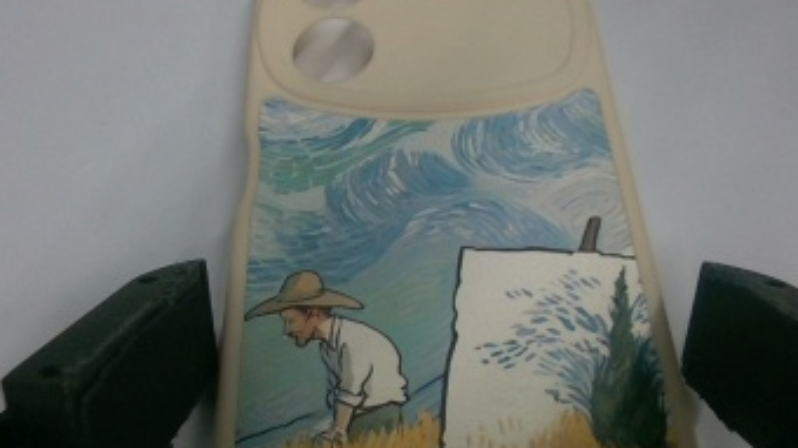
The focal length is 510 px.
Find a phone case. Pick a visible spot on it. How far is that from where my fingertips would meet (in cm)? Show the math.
Where the fingertips would meet: pixel (447, 282), depth ≈ 11.4 cm
Phone case: pixel (454, 395), depth ≈ 8.7 cm
Forward = object depth - fingertip depth = 8.7 - 11.4 = -2.7 cm
Right of the fingertips ≈ -0.1 cm
Down from the fingertips ≈ 1.7 cm
Total distance = √(forward² + right² + down²) = √((-2.7)² + (-0.1)² + 1.7²) = 3.2 cm
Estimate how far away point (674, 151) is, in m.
0.122
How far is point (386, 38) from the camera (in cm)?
11.9
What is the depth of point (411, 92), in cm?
11.3
